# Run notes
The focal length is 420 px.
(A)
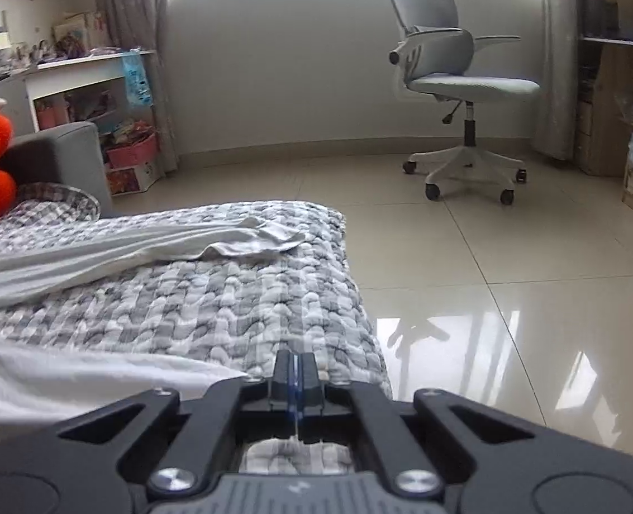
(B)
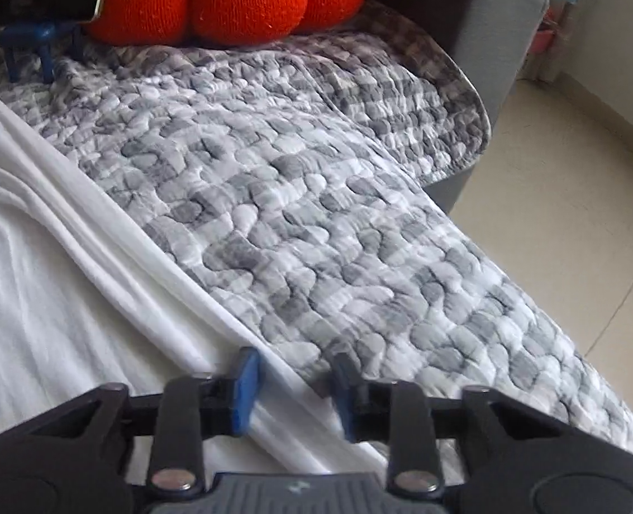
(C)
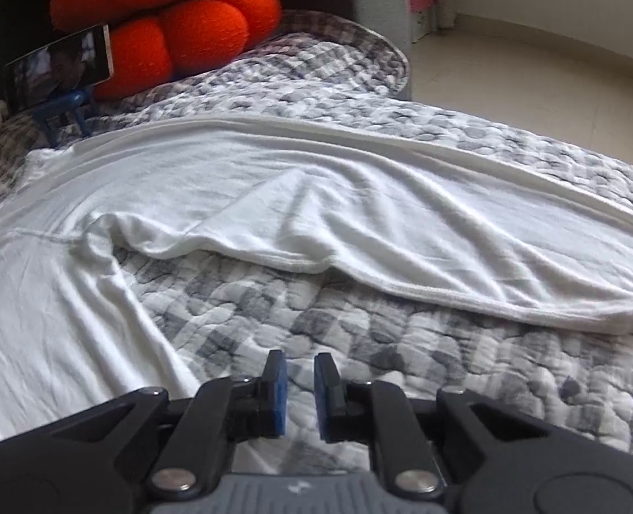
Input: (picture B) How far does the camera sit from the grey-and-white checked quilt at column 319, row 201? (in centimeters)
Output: 22.8 cm
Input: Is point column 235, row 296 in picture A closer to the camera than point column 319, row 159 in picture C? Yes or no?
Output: no
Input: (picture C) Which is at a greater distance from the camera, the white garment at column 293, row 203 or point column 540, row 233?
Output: the white garment at column 293, row 203
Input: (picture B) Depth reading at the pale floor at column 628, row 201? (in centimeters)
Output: 108.0 cm
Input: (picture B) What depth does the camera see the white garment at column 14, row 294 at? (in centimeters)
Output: 15.4 cm
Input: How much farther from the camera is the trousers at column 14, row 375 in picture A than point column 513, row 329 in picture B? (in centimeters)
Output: 5.9 cm
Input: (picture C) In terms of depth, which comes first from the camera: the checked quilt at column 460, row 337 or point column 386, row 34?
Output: the checked quilt at column 460, row 337
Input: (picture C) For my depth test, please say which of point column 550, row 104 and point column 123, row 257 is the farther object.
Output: point column 550, row 104
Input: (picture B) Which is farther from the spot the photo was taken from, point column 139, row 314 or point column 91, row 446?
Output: point column 139, row 314
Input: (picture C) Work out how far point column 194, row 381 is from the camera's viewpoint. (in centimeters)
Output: 18.0 cm
